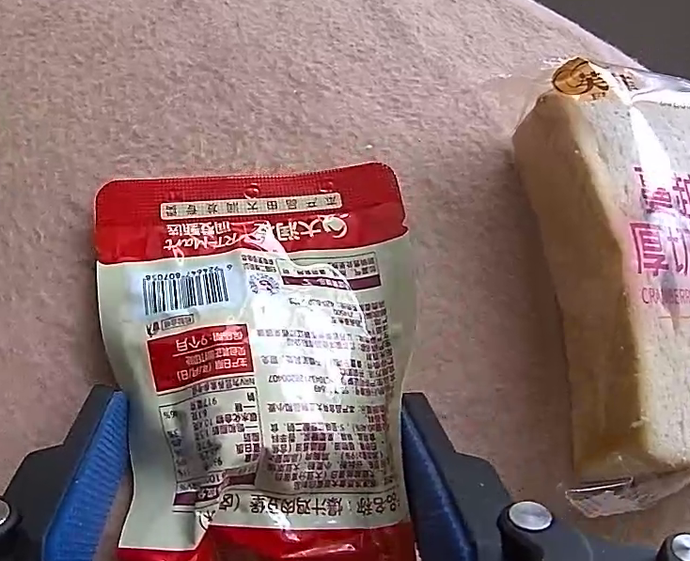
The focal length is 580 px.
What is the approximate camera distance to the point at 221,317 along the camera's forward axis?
12.2cm

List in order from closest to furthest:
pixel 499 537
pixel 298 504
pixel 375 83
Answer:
pixel 499 537 < pixel 298 504 < pixel 375 83

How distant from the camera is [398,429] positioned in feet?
0.402

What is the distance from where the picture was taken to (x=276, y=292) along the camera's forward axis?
129 millimetres

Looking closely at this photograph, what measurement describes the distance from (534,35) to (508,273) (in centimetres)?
10.9

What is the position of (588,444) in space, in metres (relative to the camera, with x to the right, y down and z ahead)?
(0.060, 0.039, 0.128)

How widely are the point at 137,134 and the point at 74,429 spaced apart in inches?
3.43

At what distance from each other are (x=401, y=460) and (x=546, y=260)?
7.8 cm

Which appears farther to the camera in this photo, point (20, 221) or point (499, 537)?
point (20, 221)

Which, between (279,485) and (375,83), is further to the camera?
(375,83)

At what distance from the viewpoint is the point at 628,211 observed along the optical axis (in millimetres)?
129

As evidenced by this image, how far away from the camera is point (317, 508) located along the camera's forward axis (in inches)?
4.42

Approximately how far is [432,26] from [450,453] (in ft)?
0.499

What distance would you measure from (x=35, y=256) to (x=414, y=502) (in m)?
0.105

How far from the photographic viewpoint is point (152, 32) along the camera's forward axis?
16.5 cm

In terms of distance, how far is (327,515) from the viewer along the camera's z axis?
11.2cm

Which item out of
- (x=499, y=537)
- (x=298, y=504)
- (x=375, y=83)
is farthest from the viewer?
(x=375, y=83)

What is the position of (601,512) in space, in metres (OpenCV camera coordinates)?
(0.065, 0.057, 0.126)

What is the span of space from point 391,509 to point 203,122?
0.369 ft

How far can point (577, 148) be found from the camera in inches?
5.39

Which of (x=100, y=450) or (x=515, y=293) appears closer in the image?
(x=100, y=450)

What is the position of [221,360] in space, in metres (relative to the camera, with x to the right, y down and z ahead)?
(-0.025, 0.017, 0.118)

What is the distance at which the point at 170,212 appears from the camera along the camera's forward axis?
13.4 centimetres
